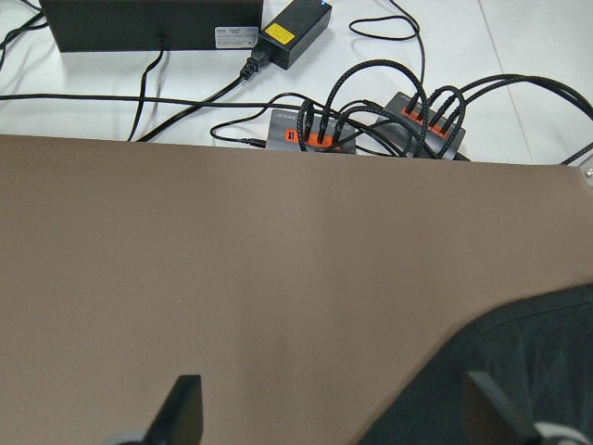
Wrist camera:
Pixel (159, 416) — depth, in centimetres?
12.2
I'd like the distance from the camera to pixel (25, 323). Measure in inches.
10.4
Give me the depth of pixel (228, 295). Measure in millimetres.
292
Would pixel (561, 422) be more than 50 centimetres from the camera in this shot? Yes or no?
no
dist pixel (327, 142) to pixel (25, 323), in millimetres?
280
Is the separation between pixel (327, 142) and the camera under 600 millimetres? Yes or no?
yes
